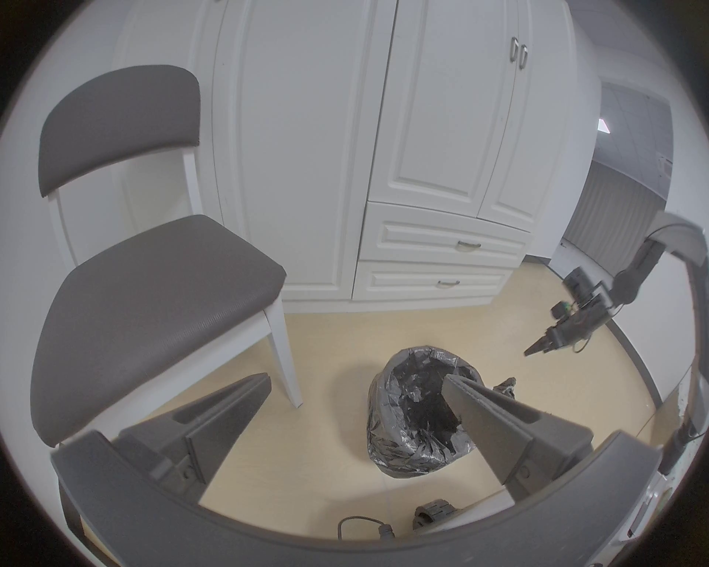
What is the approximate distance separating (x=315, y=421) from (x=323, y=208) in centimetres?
57.4

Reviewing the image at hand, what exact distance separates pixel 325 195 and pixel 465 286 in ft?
2.30

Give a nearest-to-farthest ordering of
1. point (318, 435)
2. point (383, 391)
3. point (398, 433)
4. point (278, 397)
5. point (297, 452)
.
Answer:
point (398, 433), point (383, 391), point (297, 452), point (318, 435), point (278, 397)

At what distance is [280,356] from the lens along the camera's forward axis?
29.8 cm

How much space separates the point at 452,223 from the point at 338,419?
68.2cm

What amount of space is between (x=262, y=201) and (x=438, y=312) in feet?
2.69

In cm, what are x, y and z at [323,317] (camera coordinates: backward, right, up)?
(-74.2, -12.1, -13.0)

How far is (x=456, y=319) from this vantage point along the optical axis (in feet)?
2.71

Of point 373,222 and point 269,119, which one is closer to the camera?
point 269,119

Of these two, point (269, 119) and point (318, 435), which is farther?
point (318, 435)

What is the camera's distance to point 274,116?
326 mm

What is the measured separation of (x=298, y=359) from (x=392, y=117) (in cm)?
73.6

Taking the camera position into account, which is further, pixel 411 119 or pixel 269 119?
pixel 411 119

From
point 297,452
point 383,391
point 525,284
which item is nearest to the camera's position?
point 383,391

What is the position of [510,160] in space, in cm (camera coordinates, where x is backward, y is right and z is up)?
(-45.1, 51.8, 41.1)

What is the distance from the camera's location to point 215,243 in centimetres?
25.6

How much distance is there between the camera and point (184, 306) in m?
0.15

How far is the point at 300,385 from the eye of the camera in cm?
51.8

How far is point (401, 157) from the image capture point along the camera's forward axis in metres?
0.43

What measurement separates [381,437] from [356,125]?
0.64 metres

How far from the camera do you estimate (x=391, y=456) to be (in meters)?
0.26

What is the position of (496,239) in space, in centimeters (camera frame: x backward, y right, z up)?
(-63.2, 55.6, 17.6)

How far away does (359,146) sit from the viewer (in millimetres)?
405
